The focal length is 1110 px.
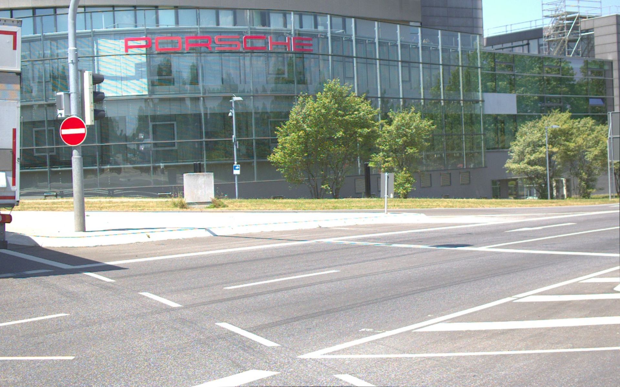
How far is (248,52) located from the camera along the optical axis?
181 ft

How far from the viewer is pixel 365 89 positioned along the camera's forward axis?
5149 centimetres

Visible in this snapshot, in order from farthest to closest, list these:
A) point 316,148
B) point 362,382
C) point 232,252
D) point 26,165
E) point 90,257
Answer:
point 316,148 > point 232,252 > point 90,257 > point 26,165 > point 362,382

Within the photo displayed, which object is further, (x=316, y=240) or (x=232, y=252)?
(x=316, y=240)

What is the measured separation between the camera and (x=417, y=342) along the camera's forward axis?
33.5ft

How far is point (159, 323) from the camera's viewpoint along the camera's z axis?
1135 centimetres

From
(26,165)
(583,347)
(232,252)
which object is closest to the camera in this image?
(583,347)

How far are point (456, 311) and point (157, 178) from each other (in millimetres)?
43719

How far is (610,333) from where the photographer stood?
1079 cm

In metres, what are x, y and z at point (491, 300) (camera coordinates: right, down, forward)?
(2.23, 1.34, 13.45)

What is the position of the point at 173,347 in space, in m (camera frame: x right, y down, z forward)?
(-1.20, 1.40, 9.89)

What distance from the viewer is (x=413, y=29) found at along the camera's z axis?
255 ft

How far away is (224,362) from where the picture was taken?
29.7ft

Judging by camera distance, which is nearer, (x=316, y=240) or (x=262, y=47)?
(x=316, y=240)

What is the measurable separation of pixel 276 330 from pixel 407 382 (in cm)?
288

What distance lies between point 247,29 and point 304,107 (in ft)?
22.2

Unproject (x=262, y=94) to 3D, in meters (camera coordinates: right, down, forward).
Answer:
(-2.31, -4.77, 55.68)

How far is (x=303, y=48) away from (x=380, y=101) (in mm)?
6383

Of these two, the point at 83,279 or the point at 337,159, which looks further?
the point at 337,159

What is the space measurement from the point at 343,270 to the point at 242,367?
27.9 feet

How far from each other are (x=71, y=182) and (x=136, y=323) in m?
45.6

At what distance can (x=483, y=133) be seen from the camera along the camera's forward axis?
7110 centimetres

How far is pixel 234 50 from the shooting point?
180 feet
